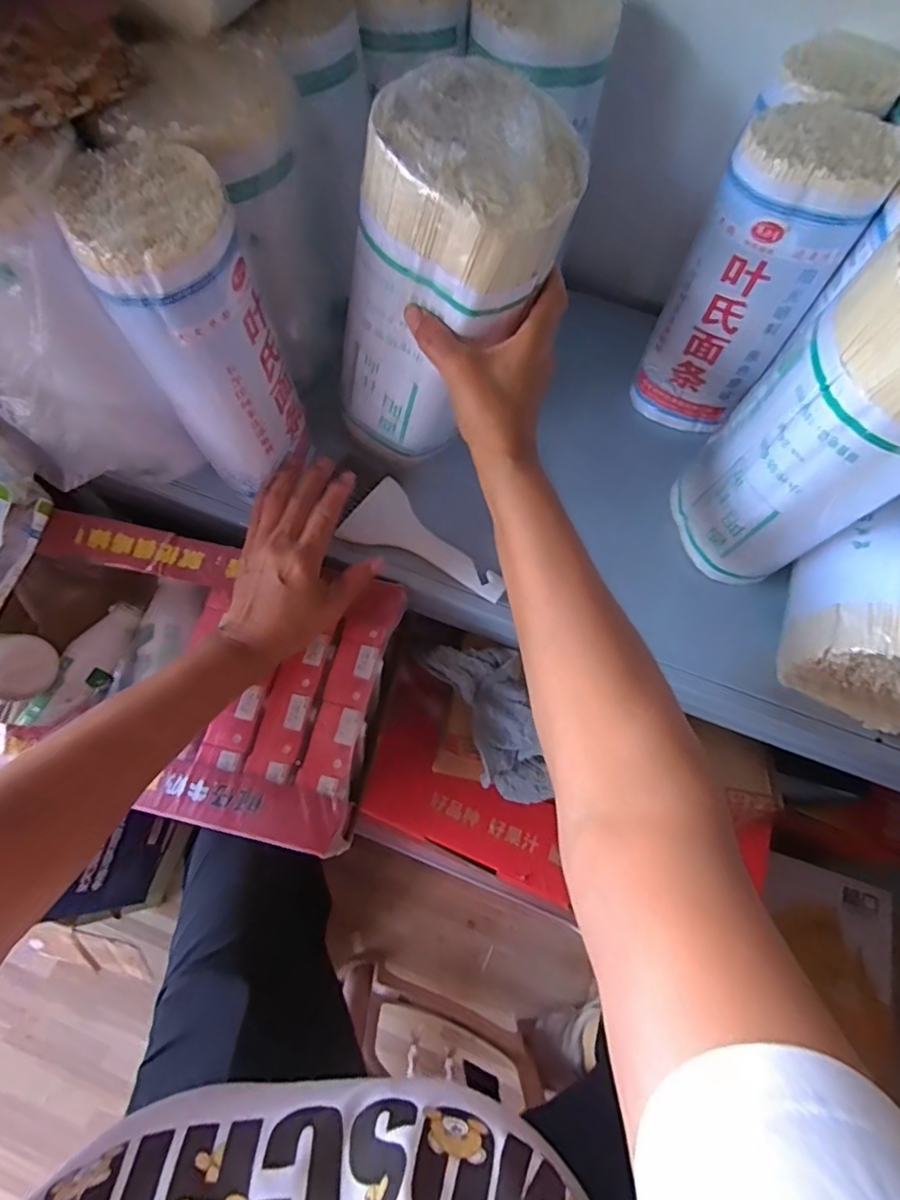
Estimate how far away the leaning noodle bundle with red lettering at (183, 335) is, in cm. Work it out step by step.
Opposite edges: (84, 150), (255, 493)
Real size ~ 25.7 cm
Size in pixels = sqrt((255 - 84)**2 + (493 - 150)**2) = 383 px
Focal length ~ 570 px
Distance from the camera = focal length * real size / size in pixels = 570 * 25.7 / 383 = 38.2 cm
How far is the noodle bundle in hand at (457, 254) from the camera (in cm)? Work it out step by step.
Opposite edges: (470, 55), (424, 455)
Real size ~ 28.0 cm
Size in pixels = sqrt((470 - 424)**2 + (455 - 55)**2) = 403 px
Distance from the camera = focal length * real size / size in pixels = 570 * 28.0 / 403 = 39.6 cm
